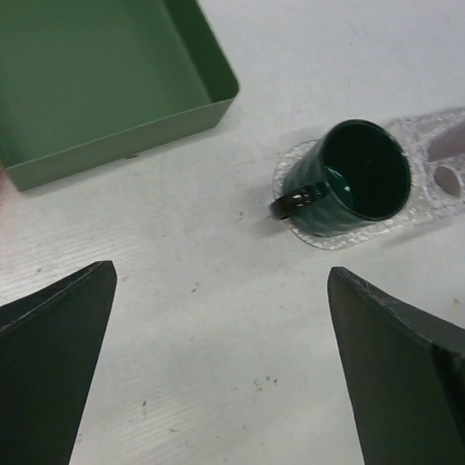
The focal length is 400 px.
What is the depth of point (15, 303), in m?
0.10
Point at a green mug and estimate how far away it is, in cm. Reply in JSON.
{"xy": [350, 184], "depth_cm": 39.9}
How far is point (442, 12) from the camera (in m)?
0.54
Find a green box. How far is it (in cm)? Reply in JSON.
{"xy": [95, 73], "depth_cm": 36.0}
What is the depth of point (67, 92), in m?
0.35
